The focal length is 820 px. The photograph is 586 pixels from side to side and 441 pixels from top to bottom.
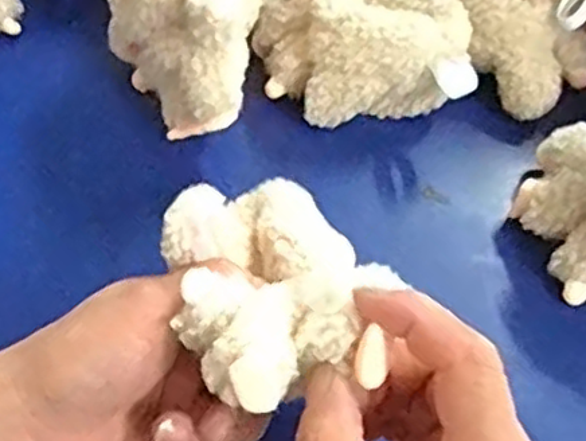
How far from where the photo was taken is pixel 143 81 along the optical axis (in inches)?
18.57

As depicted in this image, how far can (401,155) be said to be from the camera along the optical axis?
1.533 ft

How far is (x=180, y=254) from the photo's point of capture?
12.26 inches

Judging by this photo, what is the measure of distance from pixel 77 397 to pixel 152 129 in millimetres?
207

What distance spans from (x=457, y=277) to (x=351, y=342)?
0.556 feet

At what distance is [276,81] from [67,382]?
0.772 ft

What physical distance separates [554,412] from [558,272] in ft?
0.227

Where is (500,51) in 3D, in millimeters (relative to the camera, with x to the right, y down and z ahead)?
(112, -91, 472)

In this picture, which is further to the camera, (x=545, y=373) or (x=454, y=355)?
(x=545, y=373)

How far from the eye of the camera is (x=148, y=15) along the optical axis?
16.52 inches

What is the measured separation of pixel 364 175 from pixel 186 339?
19.9cm

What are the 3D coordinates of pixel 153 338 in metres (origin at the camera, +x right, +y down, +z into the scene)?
(-0.051, 0.043, 0.296)

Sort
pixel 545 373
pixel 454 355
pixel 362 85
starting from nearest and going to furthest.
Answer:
1. pixel 454 355
2. pixel 545 373
3. pixel 362 85

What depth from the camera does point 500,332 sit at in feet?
1.365

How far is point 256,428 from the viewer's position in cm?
31.9

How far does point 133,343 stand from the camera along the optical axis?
0.969 ft

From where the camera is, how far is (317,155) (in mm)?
465

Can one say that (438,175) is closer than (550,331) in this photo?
No

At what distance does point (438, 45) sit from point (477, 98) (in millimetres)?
54

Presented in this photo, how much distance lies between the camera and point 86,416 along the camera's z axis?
0.300 metres

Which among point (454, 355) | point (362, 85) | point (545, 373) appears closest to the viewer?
point (454, 355)

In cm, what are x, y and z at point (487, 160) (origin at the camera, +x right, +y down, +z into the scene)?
(10.4, -3.2, 46.6)
